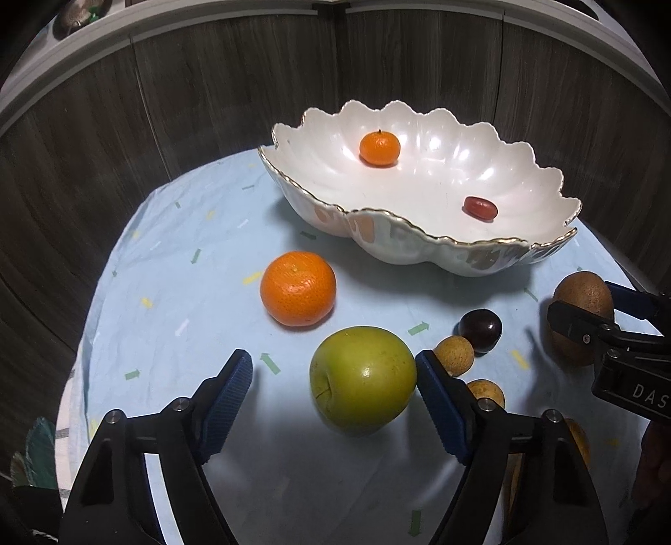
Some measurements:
Which is nearer to us in this shot, the red grape tomato at [480, 207] or the large orange at [298, 300]?
large orange
Which is nearer to us in this shot, the dark cherry at [480, 329] or the dark wood wall at [210, 84]?
dark cherry
Which is nearer to us in this shot, the small mandarin at [379, 147] or point [454, 475]?
point [454, 475]
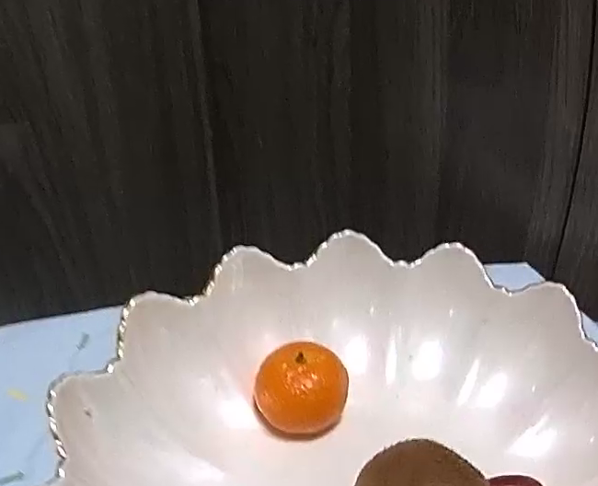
Which is nearer to us in this shot, point [561, 449] or point [112, 51]?
point [561, 449]
Which is nearer to us in this shot, point [514, 196] or point [316, 240]?
point [514, 196]
Which is nearer to us in this shot, point [286, 75] or point [364, 387]?
point [364, 387]
